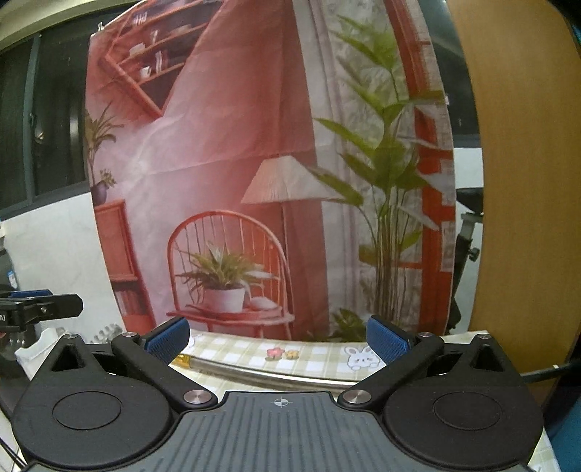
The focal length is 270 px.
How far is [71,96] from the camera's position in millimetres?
1031

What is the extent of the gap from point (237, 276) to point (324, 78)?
0.653m

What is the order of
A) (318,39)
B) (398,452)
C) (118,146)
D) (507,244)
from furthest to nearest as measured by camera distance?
1. (118,146)
2. (318,39)
3. (507,244)
4. (398,452)

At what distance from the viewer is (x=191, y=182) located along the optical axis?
2.587ft

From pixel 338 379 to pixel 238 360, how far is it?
0.254 metres

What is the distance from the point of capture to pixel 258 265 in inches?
32.62

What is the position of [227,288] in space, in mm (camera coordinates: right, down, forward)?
(-169, 110, 873)

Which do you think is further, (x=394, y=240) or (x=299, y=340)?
(x=299, y=340)

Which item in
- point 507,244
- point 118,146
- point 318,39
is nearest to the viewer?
point 507,244

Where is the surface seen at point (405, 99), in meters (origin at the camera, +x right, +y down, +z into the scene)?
(0.346, -0.426, 0.601)

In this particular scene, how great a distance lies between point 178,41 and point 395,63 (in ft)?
2.275

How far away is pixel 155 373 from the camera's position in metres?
0.065

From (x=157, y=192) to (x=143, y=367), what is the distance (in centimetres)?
86.8

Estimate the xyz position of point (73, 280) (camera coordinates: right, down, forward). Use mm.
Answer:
(-1138, 140, 1180)

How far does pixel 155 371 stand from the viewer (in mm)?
66

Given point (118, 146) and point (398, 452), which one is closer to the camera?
point (398, 452)

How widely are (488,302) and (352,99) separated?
24.97 inches

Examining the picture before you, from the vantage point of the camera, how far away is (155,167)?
0.796 m

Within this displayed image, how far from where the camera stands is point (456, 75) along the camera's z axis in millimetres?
920

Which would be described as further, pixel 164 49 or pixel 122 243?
pixel 122 243

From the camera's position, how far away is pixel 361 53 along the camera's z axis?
584 millimetres

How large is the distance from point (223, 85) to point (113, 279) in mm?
838

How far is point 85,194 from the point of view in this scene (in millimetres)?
1160
